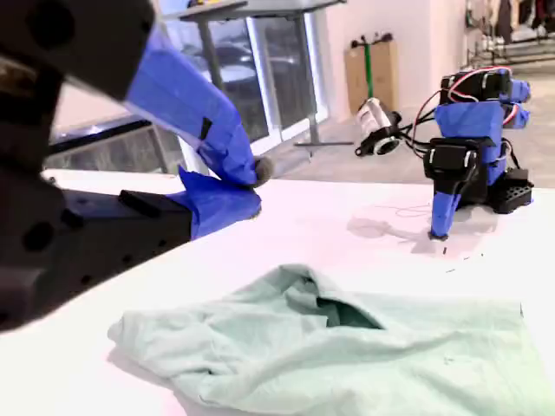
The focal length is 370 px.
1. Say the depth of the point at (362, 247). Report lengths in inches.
Roughly 9.7 inches.
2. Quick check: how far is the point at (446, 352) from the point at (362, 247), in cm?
Estimated: 9.9 centimeters.
